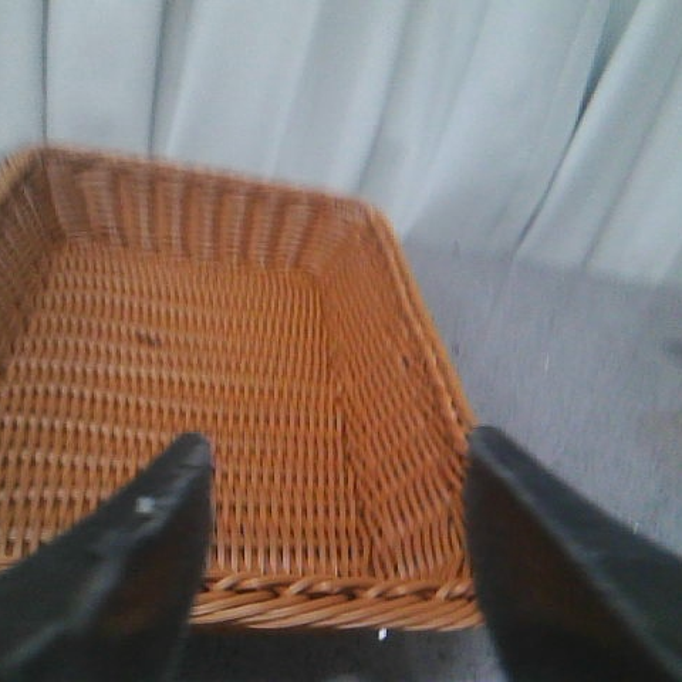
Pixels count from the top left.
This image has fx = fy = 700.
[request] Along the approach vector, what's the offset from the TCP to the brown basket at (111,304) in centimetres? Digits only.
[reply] 28.1
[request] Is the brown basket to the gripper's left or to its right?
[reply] left
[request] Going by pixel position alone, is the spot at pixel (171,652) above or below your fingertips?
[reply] below
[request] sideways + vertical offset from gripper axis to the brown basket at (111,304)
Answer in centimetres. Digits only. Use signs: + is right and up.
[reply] -12.5, -6.4
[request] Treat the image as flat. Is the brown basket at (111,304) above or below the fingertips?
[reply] above
